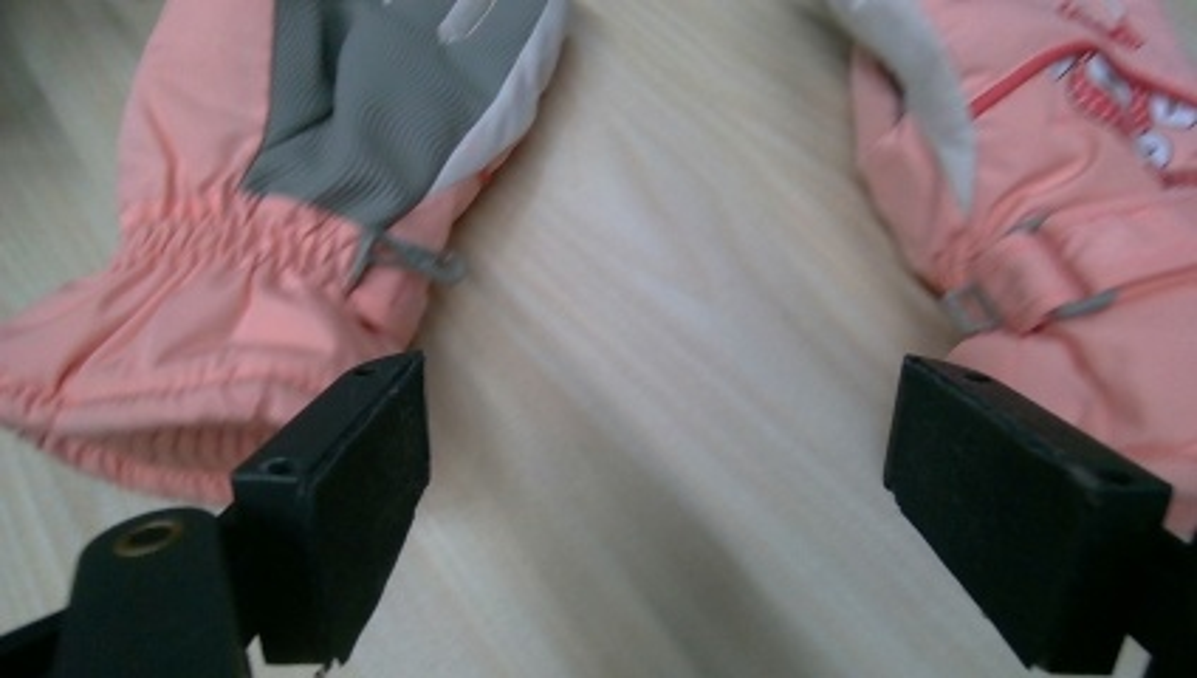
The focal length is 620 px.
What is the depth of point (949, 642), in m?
0.14
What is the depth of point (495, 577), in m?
0.15
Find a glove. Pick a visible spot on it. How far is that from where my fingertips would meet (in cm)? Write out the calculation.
Where the fingertips would meet: pixel (646, 374), depth ≈ 11.2 cm
Glove: pixel (331, 117), depth ≈ 16.8 cm
Forward = object depth − fingertip depth = 16.8 − 11.2 = 5.6 cm
Right of the fingertips ≈ -8.2 cm
Down from the fingertips ≈ -6.7 cm
Straight-line distance = √(forward² + right² + down²) = √(5.6² + (-8.2)² + (-6.7)²) = 12.0 cm
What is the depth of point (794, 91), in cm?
20.9
